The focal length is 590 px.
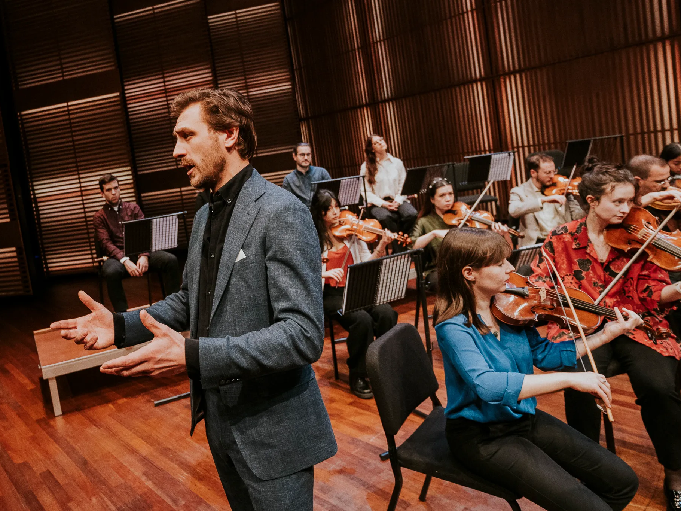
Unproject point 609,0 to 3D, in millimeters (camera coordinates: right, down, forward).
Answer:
(2624, -2488, 5779)

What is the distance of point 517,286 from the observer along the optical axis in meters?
2.14

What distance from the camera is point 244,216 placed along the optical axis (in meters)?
1.35

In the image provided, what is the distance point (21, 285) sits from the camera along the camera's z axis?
332 inches

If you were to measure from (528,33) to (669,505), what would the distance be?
559 cm

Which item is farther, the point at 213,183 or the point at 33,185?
the point at 33,185

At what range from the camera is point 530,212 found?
4.71m

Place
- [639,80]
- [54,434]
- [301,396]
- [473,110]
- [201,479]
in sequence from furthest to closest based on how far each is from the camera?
[473,110] > [639,80] > [54,434] > [201,479] > [301,396]

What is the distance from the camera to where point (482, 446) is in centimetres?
179

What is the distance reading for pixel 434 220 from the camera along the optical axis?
4536 mm

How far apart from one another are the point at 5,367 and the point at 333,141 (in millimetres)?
5746

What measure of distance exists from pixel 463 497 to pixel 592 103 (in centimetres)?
500

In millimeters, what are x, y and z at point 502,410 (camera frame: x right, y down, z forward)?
(496, 474, 1811)

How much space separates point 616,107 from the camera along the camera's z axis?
5.99m

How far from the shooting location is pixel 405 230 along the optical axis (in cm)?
644

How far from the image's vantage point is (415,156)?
27.0ft

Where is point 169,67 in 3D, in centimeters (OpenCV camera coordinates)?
(-260, -286, 896)

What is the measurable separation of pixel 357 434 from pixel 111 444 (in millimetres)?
1466

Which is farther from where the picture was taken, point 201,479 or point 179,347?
point 201,479

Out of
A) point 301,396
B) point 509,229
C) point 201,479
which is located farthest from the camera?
point 509,229

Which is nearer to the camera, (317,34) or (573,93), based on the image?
(573,93)

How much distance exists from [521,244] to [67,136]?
23.7 ft

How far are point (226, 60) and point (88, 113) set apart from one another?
2.27 meters
